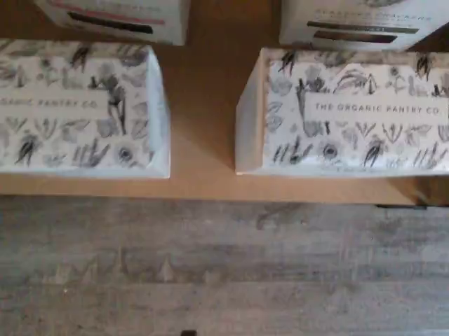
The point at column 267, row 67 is 186 millimeters above the shelf.
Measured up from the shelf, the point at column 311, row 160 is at 185 millimeters.
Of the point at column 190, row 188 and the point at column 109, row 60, the point at column 190, row 188 is lower.
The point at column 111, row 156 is 184 millimeters above the shelf.
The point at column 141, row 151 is 185 millimeters above the shelf.
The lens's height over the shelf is 404 millimeters.
